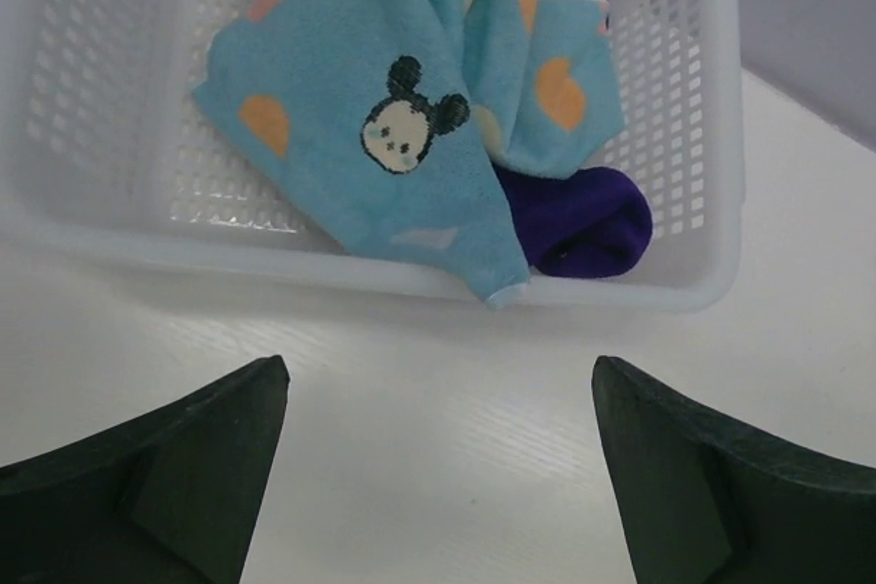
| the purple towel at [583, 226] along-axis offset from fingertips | 15.3 centimetres |
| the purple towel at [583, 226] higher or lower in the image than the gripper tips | Higher |
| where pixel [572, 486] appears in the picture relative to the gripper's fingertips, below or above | Below |
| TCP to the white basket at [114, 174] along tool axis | 15.3 centimetres |
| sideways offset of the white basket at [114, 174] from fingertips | Left by 17.3 centimetres |
